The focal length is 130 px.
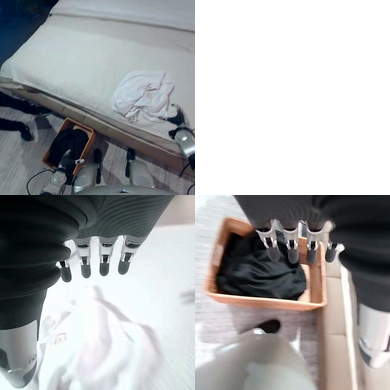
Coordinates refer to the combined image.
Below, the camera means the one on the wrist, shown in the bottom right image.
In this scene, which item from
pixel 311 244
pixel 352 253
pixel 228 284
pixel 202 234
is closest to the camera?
pixel 352 253

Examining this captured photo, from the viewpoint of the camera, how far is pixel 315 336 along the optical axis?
58.5 centimetres

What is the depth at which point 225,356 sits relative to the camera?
180mm

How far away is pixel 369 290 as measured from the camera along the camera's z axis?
0.224 ft

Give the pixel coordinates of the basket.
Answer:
(267, 302)

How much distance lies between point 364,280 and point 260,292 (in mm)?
401

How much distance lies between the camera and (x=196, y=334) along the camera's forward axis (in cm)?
50.9

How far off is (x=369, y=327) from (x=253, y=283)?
0.389 meters

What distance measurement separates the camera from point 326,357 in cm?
46.6

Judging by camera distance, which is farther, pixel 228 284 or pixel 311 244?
pixel 228 284

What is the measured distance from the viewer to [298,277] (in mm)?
531

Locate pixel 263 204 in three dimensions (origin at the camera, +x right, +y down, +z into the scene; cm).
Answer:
(-1.5, -4.7, 7.3)

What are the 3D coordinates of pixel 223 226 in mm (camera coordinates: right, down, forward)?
(-217, -209, 448)

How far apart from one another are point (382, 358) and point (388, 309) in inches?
2.57

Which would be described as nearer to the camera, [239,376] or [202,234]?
[239,376]

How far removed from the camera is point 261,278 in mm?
442

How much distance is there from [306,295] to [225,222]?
38.3 cm

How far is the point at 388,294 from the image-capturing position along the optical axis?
0.208 ft
